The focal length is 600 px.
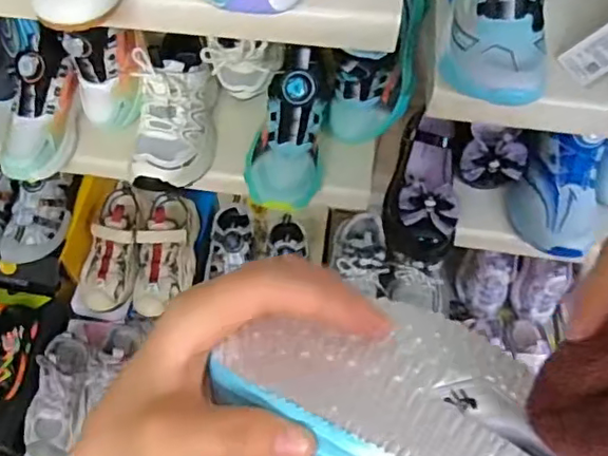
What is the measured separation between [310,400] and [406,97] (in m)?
0.61

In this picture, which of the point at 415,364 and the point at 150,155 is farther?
the point at 150,155

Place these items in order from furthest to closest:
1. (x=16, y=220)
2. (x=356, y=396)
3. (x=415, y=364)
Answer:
(x=16, y=220) → (x=415, y=364) → (x=356, y=396)

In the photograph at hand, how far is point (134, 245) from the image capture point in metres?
1.04

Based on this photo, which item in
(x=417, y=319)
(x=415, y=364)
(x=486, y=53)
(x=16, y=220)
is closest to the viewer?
(x=415, y=364)

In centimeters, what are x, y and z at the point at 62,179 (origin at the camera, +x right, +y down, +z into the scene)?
(-42.5, -8.4, 102.4)

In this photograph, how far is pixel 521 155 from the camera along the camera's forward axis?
77.4cm

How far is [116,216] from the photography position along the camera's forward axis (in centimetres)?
103.3

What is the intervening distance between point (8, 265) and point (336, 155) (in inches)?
23.39

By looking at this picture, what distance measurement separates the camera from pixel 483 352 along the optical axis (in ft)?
0.86

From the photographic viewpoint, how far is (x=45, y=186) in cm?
99.6

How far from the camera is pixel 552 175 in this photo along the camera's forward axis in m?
0.78

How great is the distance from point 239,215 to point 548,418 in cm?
89.3

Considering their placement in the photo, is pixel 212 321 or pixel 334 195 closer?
pixel 212 321

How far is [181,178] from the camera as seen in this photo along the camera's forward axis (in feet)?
2.43

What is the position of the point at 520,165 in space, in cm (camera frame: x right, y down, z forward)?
(27.1, -8.0, 77.8)

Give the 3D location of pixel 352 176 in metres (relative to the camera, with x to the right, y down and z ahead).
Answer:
(0.061, -0.067, 0.785)

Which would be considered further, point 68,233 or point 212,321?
point 68,233

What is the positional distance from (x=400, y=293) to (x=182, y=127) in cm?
49.6

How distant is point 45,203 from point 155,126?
359mm

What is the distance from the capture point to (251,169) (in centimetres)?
72.9

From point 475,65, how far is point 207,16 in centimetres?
25.5

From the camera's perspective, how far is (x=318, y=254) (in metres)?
1.13
